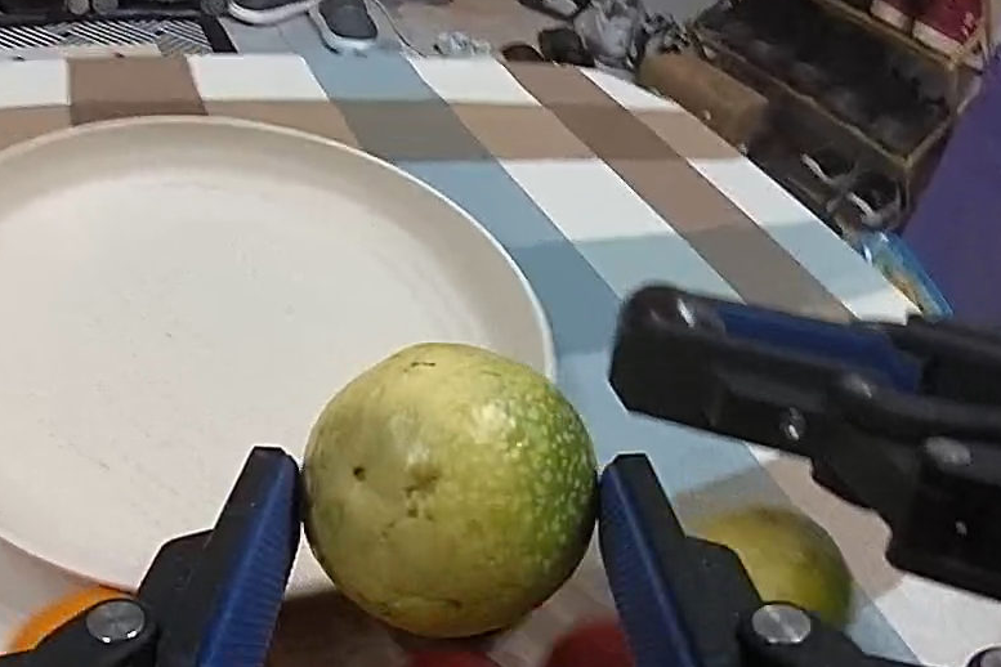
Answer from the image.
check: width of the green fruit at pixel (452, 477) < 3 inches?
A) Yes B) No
A
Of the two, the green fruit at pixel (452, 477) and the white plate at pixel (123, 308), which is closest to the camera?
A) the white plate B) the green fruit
B
